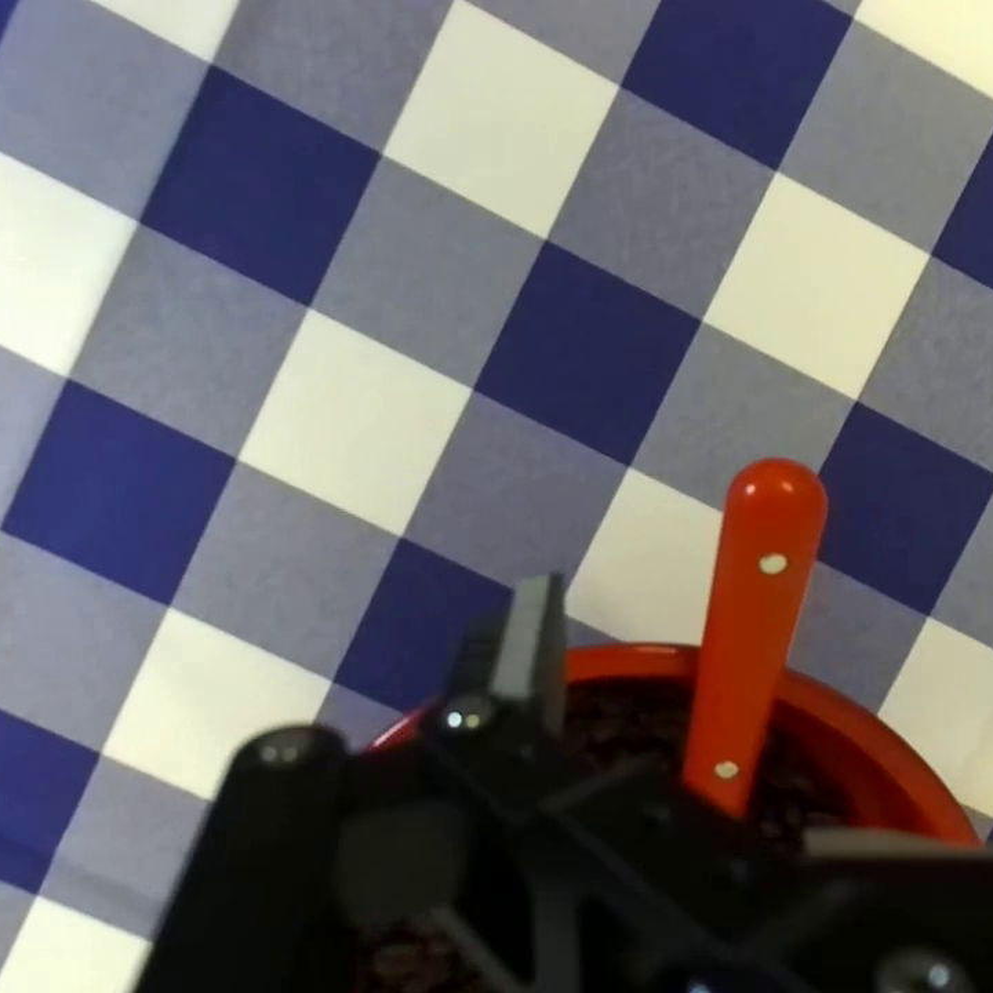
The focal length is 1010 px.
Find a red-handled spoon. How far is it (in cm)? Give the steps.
Pixel: (777, 505)
Endpoints: (705, 624), (789, 645)
Span in the image = √((789 - 705)² + (645 - 624)²) = 87 px
Physical span ≈ 1.7 cm
Depth = focal length · physical span / span in the image = 1010 · 1.7 / 87 = 19.7 cm
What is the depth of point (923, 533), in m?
0.265
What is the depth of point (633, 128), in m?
0.248
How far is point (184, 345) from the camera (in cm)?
24.5
